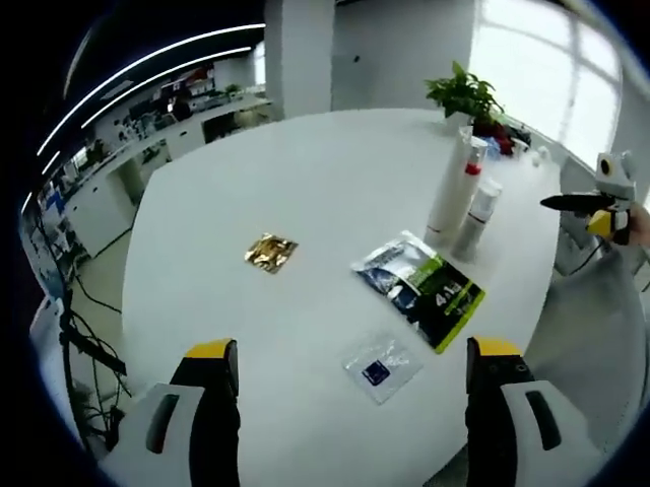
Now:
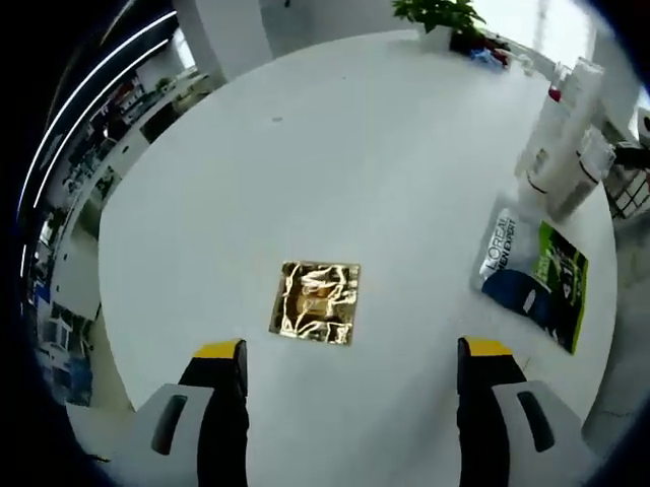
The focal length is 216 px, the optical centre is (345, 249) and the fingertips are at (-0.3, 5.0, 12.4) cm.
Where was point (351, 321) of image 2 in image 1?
[281, 266]
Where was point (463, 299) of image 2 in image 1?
[345, 275]
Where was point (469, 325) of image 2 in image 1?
[343, 290]
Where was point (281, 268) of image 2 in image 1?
[261, 235]
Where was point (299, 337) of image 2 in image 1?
[254, 265]
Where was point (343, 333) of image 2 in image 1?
[275, 269]
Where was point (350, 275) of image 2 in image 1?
[291, 247]
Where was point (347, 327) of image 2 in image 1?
[278, 268]
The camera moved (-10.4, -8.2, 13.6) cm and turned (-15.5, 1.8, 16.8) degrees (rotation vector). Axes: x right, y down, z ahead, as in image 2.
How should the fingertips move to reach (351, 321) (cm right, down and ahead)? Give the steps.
Same point in image 1: (281, 266)
Lens distortion: small
Corrected for the turn = (281, 266) rotated by (15.5, -1.8, -16.8) degrees = (273, 227)
Disparity in y = 227 - 321 = -94 px
Pixels from centre = 227 - 249 = -22 px
Depth = (focal length × move down - pixels from centre × move ahead) / disparity = (216 × (-8.2) - (-22) × 13.6) / (-94) = (-1771.2 - (-299.2)) / (-94) = -1472 / (-94) = 15.7 cm
Right of the camera ≈ 0.5 cm
Down from the camera ≈ 5.4 cm
From the fingertips = (right, down, depth) - fingertips = (0.5, 5.4, 15.7) - (-0.3, 5.0, 12.4) = (0.8, 0.4, 3.3) cm
Would the fingertips close on that exact spot? no
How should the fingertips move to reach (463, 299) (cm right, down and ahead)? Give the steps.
Same point in image 1: (345, 275)
Lens distortion: too large to triangulate
Depth by eye ≈ 14.7 cm
Right of the camera ≈ 9.2 cm
Down from the camera ≈ 3.9 cm
From the fingertips = (right, down, depth) - fingertips = (9.2, 3.9, 14.7) - (-0.3, 5.0, 12.4) = (9.5, -1.1, 2.3) cm
Would the fingertips close on that exact spot? no
